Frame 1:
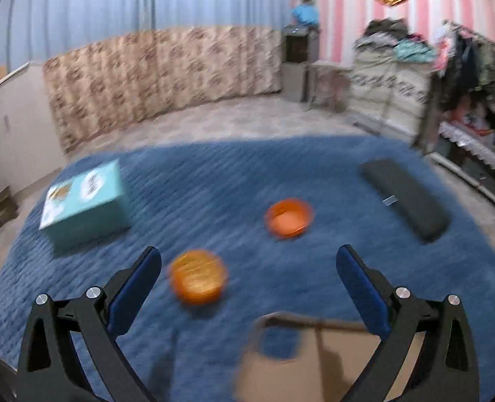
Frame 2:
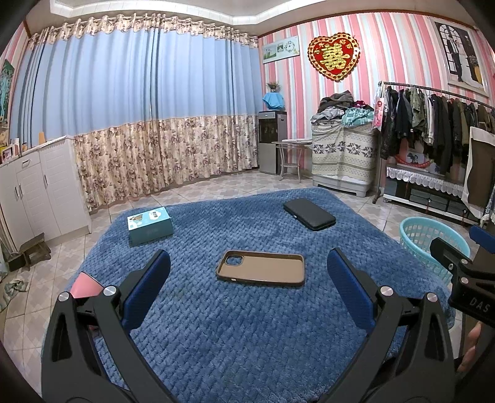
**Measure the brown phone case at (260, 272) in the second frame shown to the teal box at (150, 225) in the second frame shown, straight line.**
26.9 cm.

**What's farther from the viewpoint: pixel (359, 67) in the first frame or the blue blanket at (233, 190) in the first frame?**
Pixel (359, 67) in the first frame.

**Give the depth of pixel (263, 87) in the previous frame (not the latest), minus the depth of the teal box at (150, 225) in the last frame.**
219.4 cm.

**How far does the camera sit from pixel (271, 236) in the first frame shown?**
20.9 cm.

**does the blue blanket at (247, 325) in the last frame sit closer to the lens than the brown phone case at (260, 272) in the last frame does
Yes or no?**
Yes.

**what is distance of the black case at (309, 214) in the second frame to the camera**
48.3 cm.

